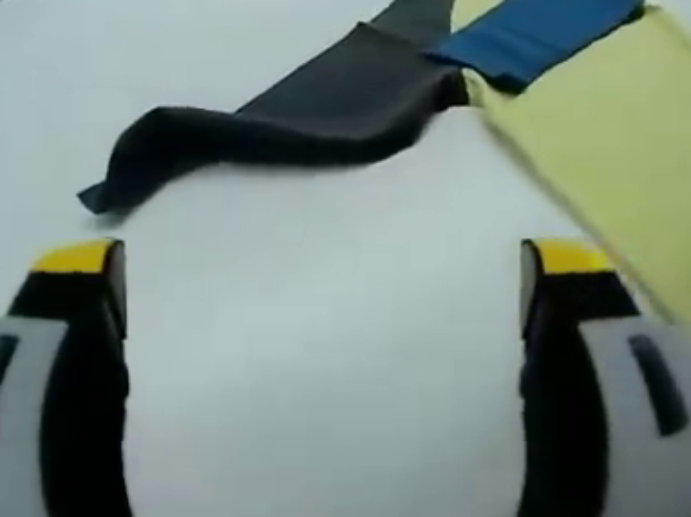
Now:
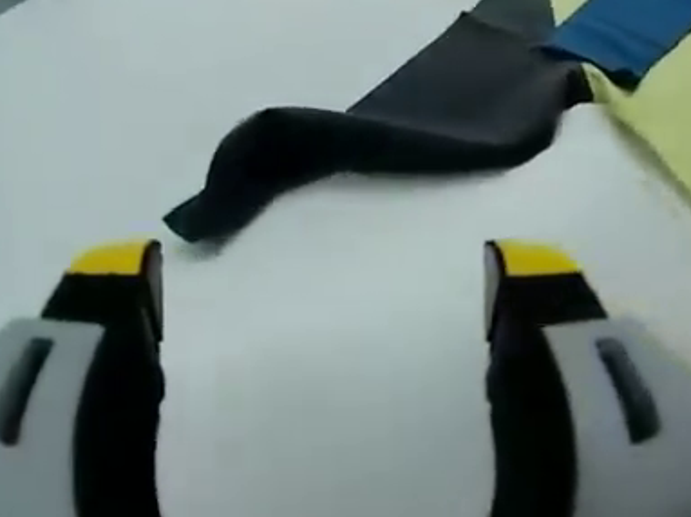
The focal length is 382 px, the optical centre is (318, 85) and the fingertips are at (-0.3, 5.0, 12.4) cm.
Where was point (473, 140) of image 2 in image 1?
[337, 138]
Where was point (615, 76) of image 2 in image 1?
[496, 82]
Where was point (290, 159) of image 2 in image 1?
[174, 153]
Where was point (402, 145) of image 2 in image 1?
[270, 141]
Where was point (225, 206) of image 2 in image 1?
[122, 193]
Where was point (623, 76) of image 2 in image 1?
[504, 82]
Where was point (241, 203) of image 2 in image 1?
[136, 189]
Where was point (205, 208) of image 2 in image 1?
[107, 194]
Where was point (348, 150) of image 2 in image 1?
[224, 145]
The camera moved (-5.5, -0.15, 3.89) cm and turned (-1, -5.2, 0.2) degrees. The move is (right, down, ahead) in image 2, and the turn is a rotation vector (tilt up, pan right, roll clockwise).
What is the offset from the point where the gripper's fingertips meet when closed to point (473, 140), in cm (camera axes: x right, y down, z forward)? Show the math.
Match in image 1: (337, 138)
Lens distortion: too large to triangulate
Depth ≈ 20.1 cm
Right of the camera ≈ 8.7 cm
Down from the camera ≈ 3.1 cm
From the fingertips = (right, down, depth) − fingertips = (8.7, 3.1, 20.1) − (-0.3, 5.0, 12.4) = (9.0, -1.9, 7.7) cm
Between the fingers? no
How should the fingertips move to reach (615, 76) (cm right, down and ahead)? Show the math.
Match in image 1: (496, 82)
Lens distortion: too large to triangulate
Depth ≈ 21.7 cm
Right of the camera ≈ 21.7 cm
Down from the camera ≈ -0.7 cm
From the fingertips = (right, down, depth) − fingertips = (21.7, -0.7, 21.7) − (-0.3, 5.0, 12.4) = (22.0, -5.7, 9.3) cm
Between the fingers? no
